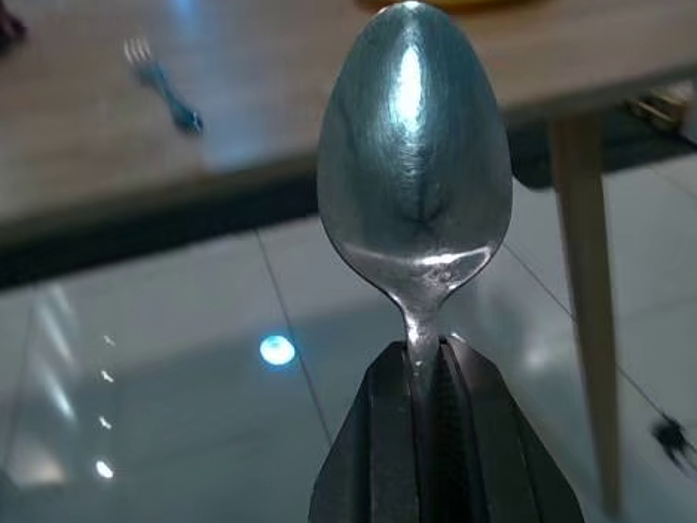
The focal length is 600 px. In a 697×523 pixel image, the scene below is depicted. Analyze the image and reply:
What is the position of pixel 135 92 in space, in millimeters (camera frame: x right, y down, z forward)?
(-152, -120, 439)

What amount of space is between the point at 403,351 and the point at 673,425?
3.515 feet

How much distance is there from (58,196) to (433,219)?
270 millimetres

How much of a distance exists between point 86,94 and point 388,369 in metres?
0.42

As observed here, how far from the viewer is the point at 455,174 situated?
0.396 ft

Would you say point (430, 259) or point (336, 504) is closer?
point (336, 504)

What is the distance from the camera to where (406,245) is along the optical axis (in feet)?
0.40

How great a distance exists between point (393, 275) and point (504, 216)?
2.8 cm

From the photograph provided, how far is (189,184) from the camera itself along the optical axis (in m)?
0.34

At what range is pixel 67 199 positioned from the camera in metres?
0.33

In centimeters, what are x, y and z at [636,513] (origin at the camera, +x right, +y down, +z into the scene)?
(42.3, 37.0, 87.4)

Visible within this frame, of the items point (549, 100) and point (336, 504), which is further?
point (549, 100)

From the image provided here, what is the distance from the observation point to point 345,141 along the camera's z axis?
12.7 cm

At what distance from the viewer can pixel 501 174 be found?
127 mm

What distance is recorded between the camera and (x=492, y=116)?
128mm

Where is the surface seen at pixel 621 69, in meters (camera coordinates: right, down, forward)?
(0.186, -0.131, 0.415)

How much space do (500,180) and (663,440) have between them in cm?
102.1

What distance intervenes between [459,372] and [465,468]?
0.02m

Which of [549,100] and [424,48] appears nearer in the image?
[424,48]

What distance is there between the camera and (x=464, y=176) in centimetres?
12.2

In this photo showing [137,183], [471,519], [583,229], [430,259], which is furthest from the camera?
[583,229]

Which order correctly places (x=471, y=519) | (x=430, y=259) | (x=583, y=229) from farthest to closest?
(x=583, y=229) → (x=430, y=259) → (x=471, y=519)

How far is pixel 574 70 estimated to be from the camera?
1.386ft
